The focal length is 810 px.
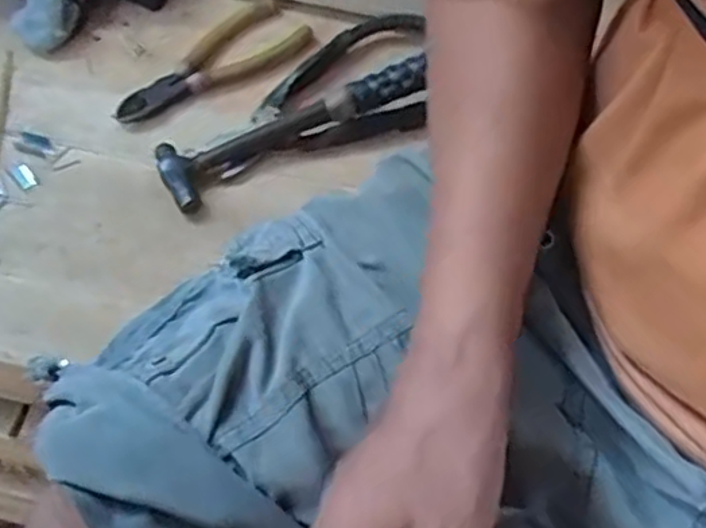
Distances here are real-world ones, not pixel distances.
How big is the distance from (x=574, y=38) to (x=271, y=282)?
184mm

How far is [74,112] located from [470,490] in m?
0.402

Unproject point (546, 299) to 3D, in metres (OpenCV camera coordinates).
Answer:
(0.087, 0.016, 0.379)

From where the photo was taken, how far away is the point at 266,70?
0.610 meters

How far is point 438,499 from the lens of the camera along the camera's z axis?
0.301 m

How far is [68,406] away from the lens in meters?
0.393

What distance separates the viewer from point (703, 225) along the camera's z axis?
1.004 ft

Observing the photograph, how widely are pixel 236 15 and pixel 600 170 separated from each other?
0.378 metres

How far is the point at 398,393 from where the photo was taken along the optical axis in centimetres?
32.7

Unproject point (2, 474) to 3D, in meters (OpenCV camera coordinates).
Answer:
(-0.244, 0.147, 0.550)

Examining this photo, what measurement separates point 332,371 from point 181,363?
75mm

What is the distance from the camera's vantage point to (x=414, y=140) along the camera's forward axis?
0.596 metres

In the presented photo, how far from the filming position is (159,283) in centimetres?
51.7

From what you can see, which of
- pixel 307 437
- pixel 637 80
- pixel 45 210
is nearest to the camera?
pixel 637 80

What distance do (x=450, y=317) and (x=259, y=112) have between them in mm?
311

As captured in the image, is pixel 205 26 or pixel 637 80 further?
pixel 205 26

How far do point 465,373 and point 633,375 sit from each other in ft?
0.322

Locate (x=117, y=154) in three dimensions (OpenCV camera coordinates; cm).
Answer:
(-16.6, -7.7, 55.6)

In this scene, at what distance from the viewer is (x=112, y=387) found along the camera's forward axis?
38.5cm

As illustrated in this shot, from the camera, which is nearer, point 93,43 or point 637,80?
point 637,80

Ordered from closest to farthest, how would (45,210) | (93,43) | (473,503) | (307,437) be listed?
(473,503), (307,437), (45,210), (93,43)

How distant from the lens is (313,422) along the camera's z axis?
38.3cm

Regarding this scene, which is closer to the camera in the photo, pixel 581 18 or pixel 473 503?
pixel 473 503
